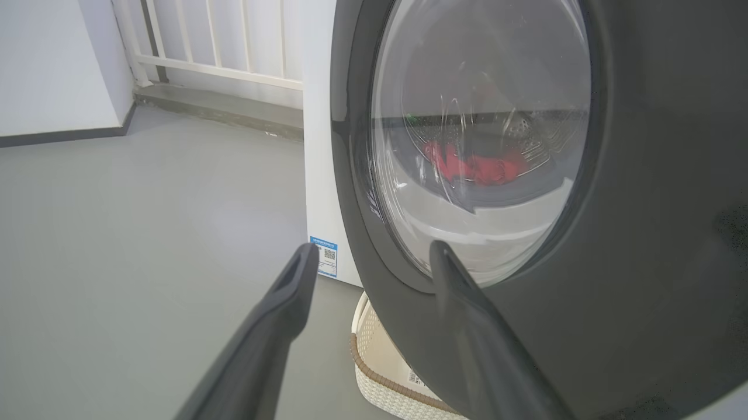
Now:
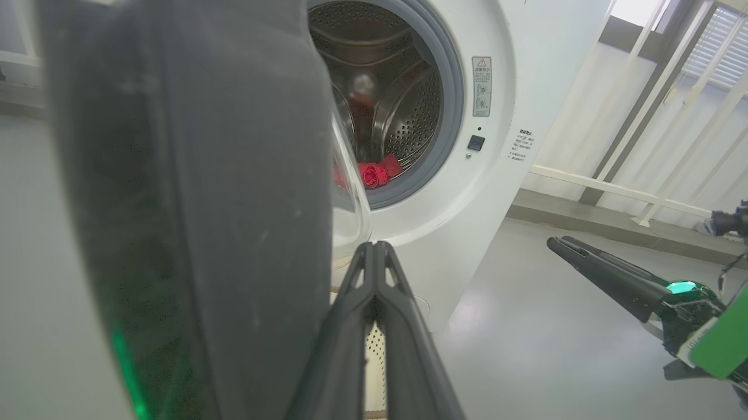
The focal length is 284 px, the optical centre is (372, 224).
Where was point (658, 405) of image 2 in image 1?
out of view
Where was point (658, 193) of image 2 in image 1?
out of view
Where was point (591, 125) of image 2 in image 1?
out of view
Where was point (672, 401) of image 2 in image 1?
out of view
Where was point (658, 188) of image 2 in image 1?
out of view
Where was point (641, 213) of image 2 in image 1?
out of view
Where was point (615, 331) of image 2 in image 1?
out of view
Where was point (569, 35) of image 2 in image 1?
out of view
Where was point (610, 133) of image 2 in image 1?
out of view
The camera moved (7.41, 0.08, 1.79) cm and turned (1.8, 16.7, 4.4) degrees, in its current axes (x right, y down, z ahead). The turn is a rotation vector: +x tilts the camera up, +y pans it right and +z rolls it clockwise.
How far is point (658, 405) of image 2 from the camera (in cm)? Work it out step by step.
Match in image 1: out of view, so can't triangulate
Estimated depth ≈ 65.0 cm
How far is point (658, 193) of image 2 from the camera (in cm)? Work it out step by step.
Match in image 1: out of view, so can't triangulate
Estimated depth ≈ 133.4 cm
